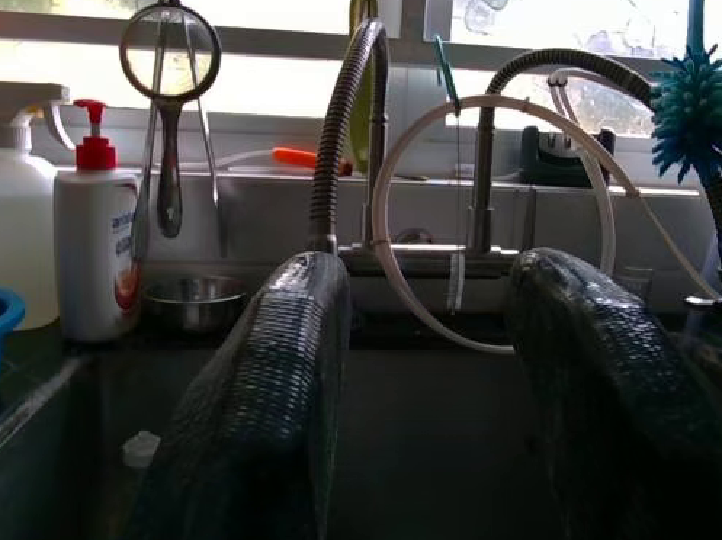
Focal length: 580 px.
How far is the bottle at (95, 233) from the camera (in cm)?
46.7
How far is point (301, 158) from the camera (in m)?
0.578
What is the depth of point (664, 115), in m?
0.384
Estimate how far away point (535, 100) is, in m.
0.540
